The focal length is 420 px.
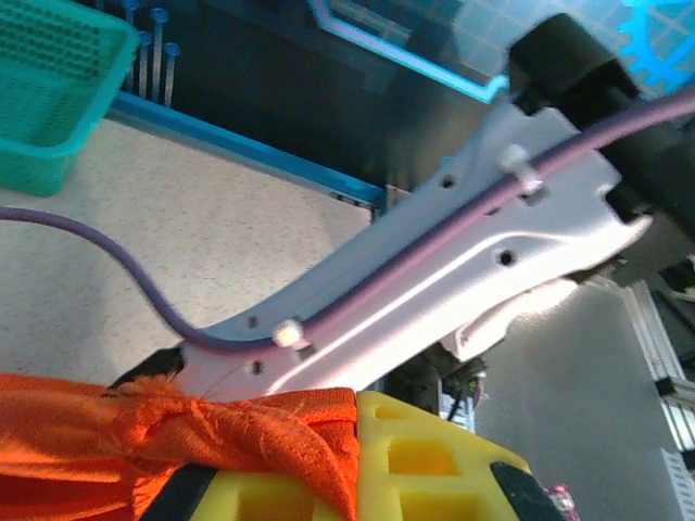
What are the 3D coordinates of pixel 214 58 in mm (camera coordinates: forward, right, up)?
(570, -181, 274)

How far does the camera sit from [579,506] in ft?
1.696

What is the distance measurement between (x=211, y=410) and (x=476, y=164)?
0.122m

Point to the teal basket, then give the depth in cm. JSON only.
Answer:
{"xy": [43, 76], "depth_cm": 55.7}

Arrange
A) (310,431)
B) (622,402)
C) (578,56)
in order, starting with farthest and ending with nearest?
(622,402), (578,56), (310,431)

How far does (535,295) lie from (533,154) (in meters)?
0.137

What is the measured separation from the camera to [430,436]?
7.0cm

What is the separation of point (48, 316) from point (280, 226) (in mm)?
284

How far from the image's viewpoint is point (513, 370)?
59.6 cm

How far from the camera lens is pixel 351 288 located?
6.29 inches

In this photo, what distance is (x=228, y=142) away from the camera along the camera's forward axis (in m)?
0.642

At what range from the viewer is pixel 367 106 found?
60.7cm

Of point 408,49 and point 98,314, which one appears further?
point 408,49

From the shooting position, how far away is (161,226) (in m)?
0.511

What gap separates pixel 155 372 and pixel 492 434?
465 mm

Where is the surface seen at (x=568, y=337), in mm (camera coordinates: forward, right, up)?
(679, 358, -125)

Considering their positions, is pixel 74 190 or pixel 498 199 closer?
pixel 498 199

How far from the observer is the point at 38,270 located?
1.407 feet
